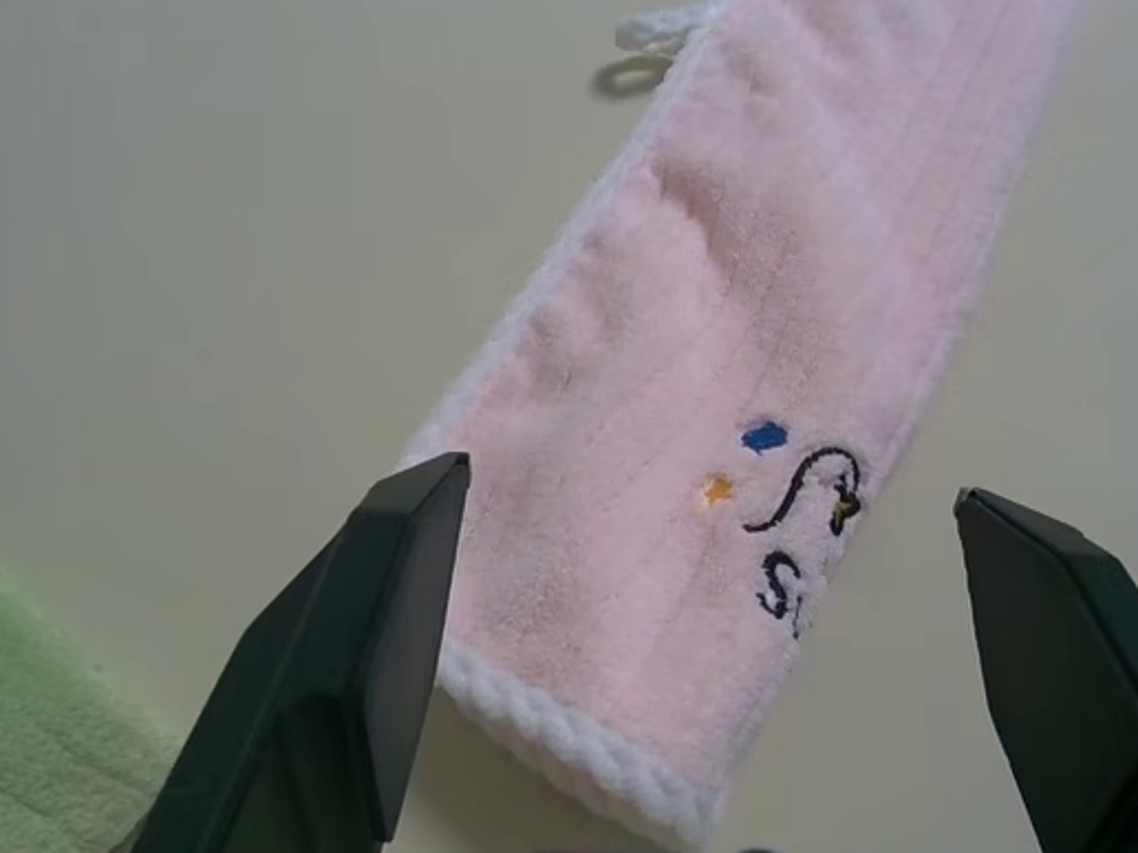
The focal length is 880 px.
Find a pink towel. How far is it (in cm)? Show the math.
Location: (682, 417)
Edge pixels: (579, 209), (921, 410)
Apparent size = sqrt((921 - 579)^2 + (410 - 209)^2) = 397 px
Real size: about 10.5 cm
Depth = focal length * real size / apparent size = 880 * 10.5 / 397 = 23.3 cm
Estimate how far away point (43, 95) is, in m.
0.254
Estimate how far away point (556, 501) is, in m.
0.200
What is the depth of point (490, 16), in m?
0.270
